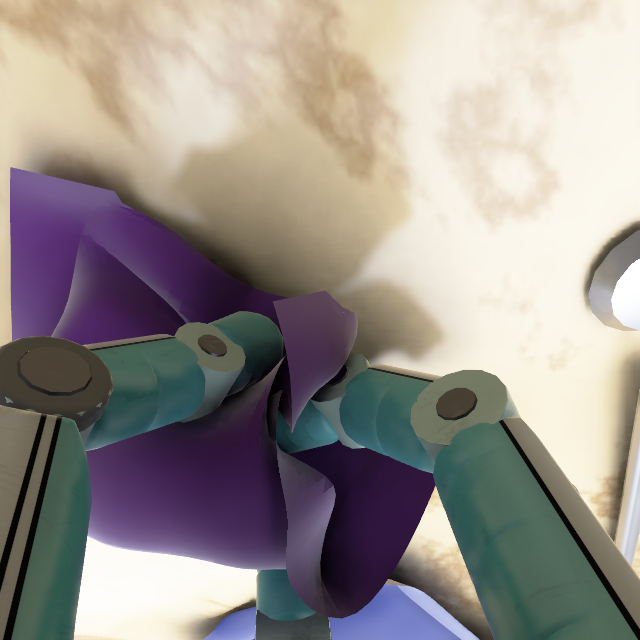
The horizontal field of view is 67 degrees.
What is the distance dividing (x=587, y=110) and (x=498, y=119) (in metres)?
0.022

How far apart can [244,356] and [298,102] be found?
62mm

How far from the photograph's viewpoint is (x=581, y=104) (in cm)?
11.7

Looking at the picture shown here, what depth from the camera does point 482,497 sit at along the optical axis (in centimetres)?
6.6

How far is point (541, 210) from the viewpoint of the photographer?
0.431 feet

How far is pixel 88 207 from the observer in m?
0.125

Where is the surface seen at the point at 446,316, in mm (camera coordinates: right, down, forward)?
(39, -1, 149)

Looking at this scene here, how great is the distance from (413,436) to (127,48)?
4.15 inches

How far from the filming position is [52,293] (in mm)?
135

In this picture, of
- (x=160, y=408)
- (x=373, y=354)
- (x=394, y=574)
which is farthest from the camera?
(x=394, y=574)

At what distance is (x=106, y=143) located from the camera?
0.121 meters

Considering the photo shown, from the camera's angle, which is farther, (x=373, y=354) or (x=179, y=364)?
(x=373, y=354)

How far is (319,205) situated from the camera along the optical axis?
5.11 inches

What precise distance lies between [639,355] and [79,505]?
0.550 ft

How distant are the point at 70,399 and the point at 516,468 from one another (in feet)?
0.216

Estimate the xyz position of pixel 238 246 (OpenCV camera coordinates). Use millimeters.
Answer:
(-23, -21, 136)

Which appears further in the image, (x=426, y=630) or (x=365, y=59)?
(x=426, y=630)

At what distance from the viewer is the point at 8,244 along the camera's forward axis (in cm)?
13.5

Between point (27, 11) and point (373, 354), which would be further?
point (373, 354)

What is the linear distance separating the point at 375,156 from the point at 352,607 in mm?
107

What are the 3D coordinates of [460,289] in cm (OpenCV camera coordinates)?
(4.2, -0.9, 14.4)

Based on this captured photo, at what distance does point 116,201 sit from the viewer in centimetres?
12.2

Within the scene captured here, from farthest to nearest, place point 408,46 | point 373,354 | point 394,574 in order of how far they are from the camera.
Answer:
point 394,574 > point 373,354 > point 408,46
